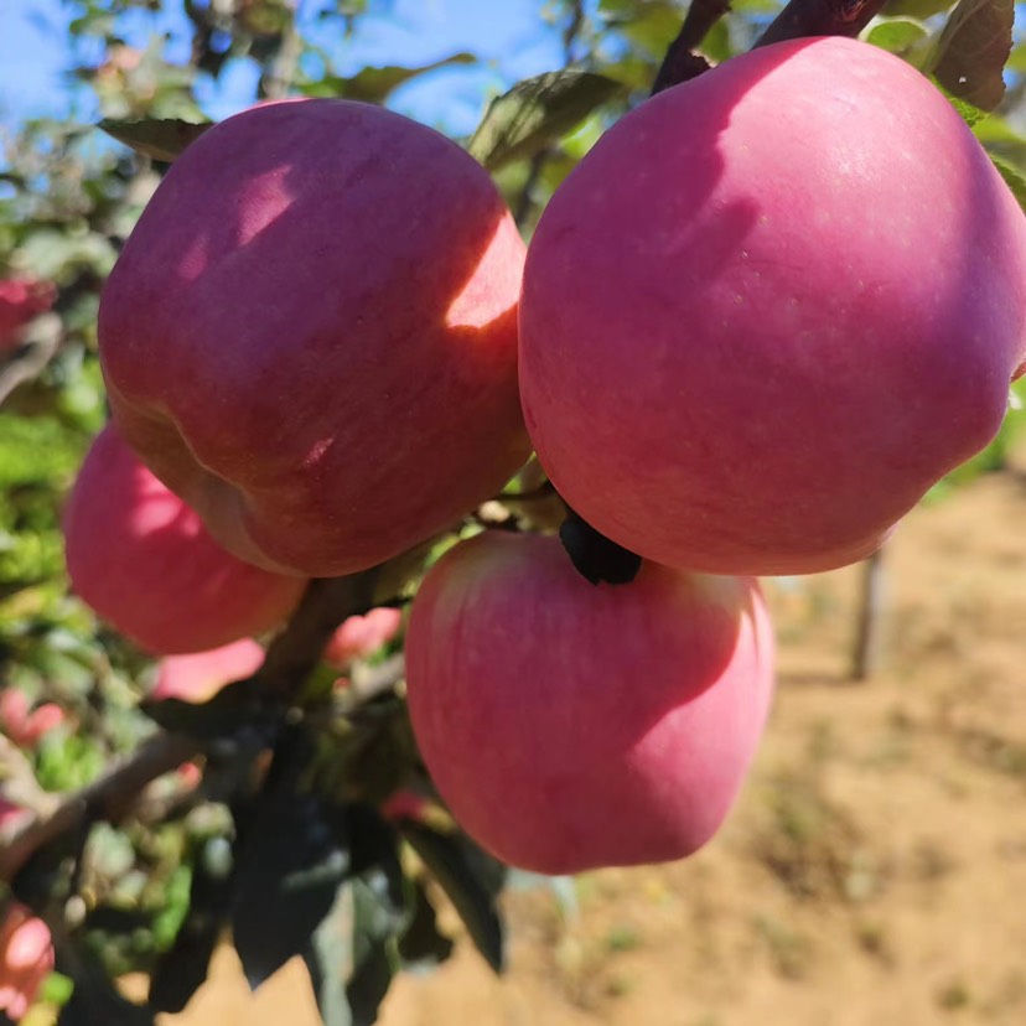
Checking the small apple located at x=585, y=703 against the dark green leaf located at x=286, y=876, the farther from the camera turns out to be the dark green leaf.
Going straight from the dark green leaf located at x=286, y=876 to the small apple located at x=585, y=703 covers 10cm.
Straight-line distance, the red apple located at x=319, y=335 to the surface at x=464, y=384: 3cm.
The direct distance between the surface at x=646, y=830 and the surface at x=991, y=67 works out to 17cm.
